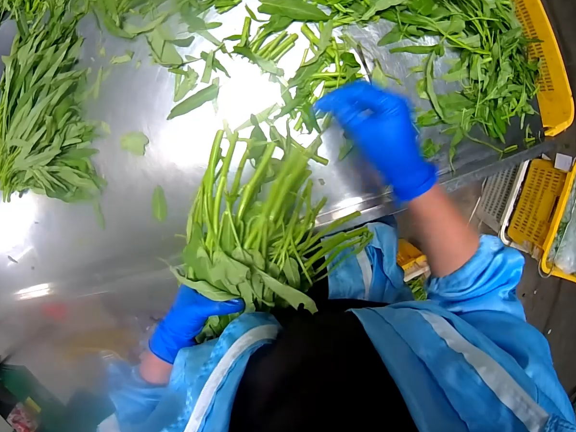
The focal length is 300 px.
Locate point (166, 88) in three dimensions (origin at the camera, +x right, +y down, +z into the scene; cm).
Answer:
(-20.8, -21.7, 44.4)

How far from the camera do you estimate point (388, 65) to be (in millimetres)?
434

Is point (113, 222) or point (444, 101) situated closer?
point (444, 101)

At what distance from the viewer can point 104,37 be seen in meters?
0.416

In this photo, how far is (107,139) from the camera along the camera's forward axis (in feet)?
1.550

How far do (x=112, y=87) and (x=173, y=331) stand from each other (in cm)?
44.5

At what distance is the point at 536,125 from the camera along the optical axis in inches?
17.46

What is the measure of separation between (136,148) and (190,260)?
0.282m

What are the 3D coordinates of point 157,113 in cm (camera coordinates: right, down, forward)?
(-22.5, -17.5, 45.5)

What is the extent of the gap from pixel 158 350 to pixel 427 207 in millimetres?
364

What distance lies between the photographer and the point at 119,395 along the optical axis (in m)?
0.294

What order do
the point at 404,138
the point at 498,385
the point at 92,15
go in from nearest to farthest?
the point at 498,385
the point at 404,138
the point at 92,15

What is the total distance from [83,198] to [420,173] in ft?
1.937

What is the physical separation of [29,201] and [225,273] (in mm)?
622

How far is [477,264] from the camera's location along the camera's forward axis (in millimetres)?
275

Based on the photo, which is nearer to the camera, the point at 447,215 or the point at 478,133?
the point at 447,215

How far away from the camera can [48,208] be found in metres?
0.517

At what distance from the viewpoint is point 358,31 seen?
42.2 cm

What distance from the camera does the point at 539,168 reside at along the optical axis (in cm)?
85.4

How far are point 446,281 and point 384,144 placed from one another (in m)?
0.171

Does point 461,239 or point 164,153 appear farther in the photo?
point 164,153

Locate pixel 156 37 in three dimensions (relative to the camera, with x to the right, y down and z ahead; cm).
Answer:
(-23.2, -31.3, 41.7)

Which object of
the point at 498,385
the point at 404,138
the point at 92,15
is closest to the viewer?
the point at 498,385
